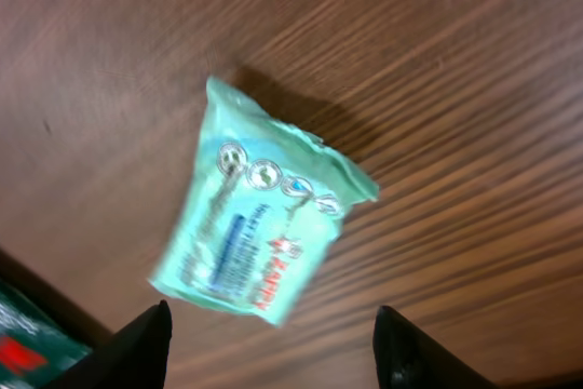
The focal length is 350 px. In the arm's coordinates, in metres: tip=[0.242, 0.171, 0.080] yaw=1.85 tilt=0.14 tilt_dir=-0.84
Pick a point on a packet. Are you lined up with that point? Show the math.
Packet: at (279, 187)
Where the gripper would land: (291, 204)
Error right in the image: about -0.006 m
Error up in the image: about 0.008 m
Image right, in the arm's axes = (cos(yaw), sin(yaw)) = (cos(1.85), sin(1.85)) = (-0.276, 0.961)
Image up, in the arm's axes = (-sin(yaw), cos(yaw)) = (-0.961, -0.276)
Move = error right * image right + error up * image up = -0.006 * (-0.276, 0.961) + 0.008 * (-0.961, -0.276) = (-0.006, -0.008) m
New position = tip + move = (0.242, 0.171) + (-0.006, -0.008) = (0.236, 0.163) m
Distance to move = sqrt((-0.006)^2 + (-0.008)^2) = 0.010 m
Lined up (within 0.02 m)? 0.010 < 0.02, so yes
